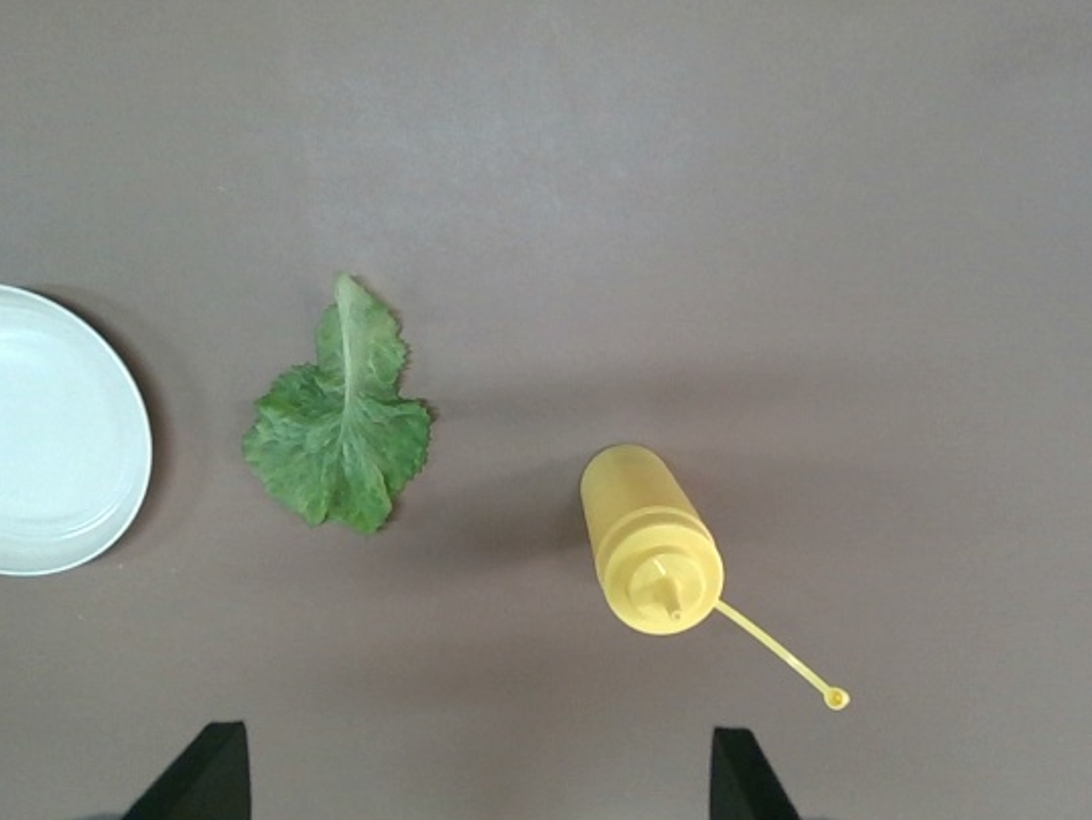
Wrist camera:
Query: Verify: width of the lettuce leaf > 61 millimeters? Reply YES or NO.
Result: YES.
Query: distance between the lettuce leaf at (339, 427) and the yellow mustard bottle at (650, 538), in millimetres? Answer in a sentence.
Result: The lettuce leaf and the yellow mustard bottle sit about 240 millimeters from each other.
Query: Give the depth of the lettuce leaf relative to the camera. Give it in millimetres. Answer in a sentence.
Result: From the viewpoint of this photo, the lettuce leaf is 527 millimeters away.
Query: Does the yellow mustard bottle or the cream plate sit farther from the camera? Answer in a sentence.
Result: Of the yellow mustard bottle and the cream plate, the one farther from the camera is the cream plate.
